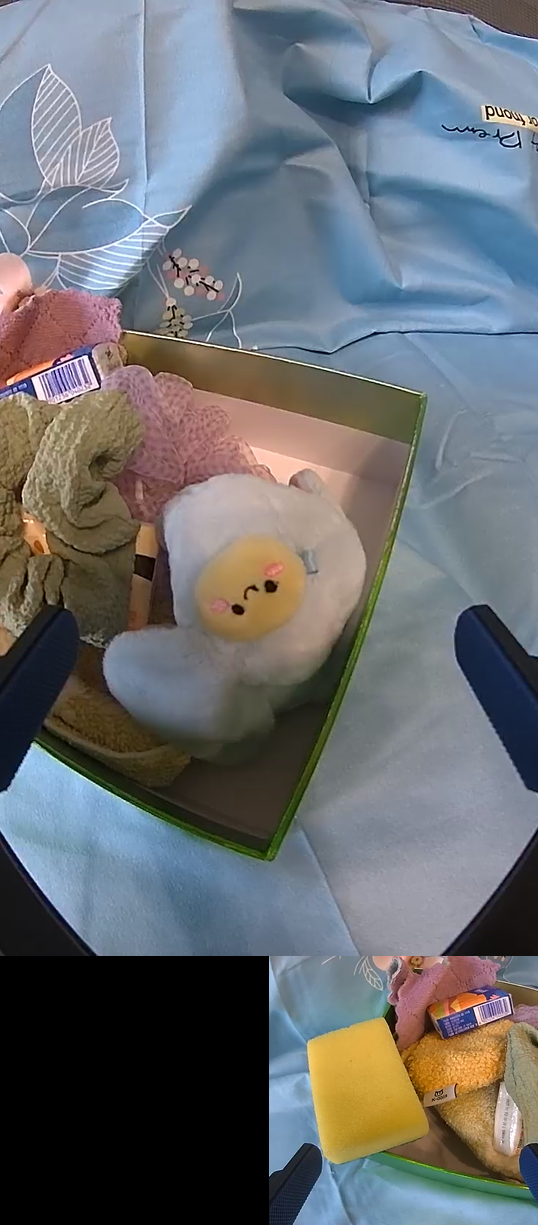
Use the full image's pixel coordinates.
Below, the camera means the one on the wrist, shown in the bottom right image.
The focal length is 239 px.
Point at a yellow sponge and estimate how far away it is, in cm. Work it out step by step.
Position in the image: (362, 1088)
Endpoints: (313, 1105), (408, 1074)
Span in pixels = sqrt((408 - 313)^2 + (1105 - 1074)^2) = 100 px
Actual span ≈ 6.1 cm
Distance from the camera = focal length * actual span / span in pixels = 239 * 6.1 / 100 = 14.6 cm
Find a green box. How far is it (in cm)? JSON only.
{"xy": [454, 1173], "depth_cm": 13.6}
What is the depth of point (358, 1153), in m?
0.12
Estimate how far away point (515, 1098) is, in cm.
13.3
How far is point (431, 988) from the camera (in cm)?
19.9
